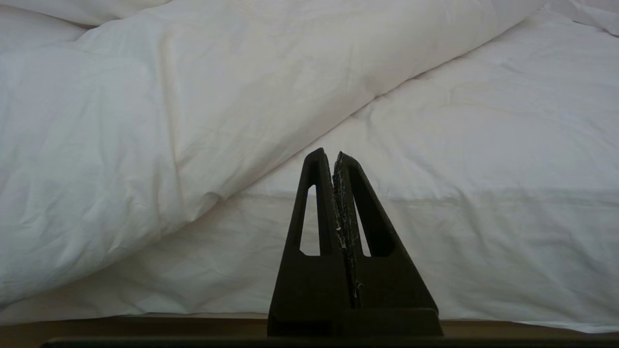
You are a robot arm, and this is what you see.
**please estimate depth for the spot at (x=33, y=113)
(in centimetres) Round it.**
30 centimetres

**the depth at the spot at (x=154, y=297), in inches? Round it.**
18 inches

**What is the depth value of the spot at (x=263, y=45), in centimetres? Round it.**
40 centimetres

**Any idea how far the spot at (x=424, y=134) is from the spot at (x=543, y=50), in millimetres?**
508 millimetres

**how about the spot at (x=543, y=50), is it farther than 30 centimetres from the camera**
yep

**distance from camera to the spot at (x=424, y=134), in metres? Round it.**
0.39 metres

